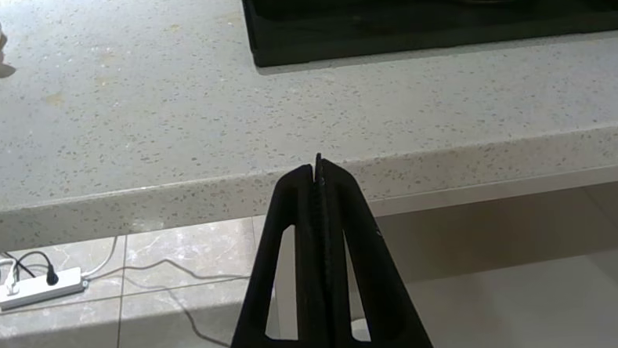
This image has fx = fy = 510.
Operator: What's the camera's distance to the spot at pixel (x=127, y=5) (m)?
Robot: approximately 0.553 metres
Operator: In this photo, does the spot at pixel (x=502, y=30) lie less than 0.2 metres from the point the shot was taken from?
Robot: nope
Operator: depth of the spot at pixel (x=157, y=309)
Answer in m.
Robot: approximately 1.222 metres
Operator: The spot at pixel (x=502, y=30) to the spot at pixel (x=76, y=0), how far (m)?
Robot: approximately 0.453 metres
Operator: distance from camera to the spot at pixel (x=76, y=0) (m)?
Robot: approximately 0.568 metres
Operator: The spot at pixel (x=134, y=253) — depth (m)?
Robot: approximately 1.350 metres
